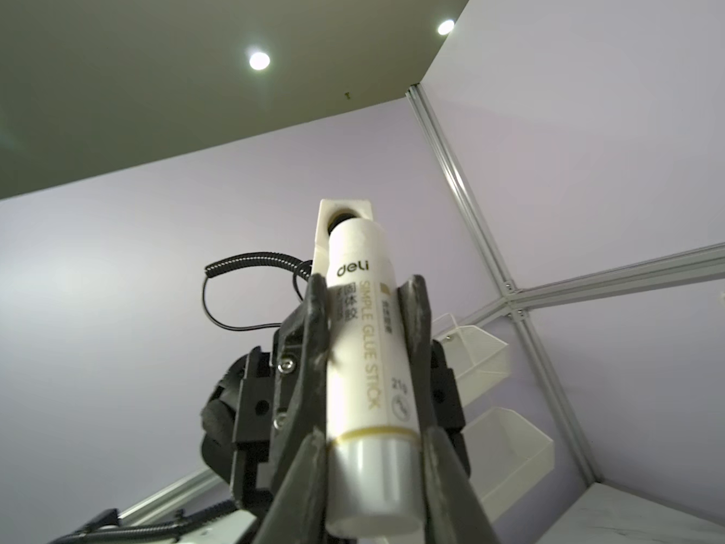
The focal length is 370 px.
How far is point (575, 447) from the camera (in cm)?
82.9
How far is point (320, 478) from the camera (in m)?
0.074
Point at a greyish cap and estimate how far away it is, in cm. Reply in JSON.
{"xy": [373, 484], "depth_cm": 7.2}
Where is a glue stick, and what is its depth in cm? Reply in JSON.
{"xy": [365, 356], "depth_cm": 9.7}
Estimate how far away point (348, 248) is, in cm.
13.2
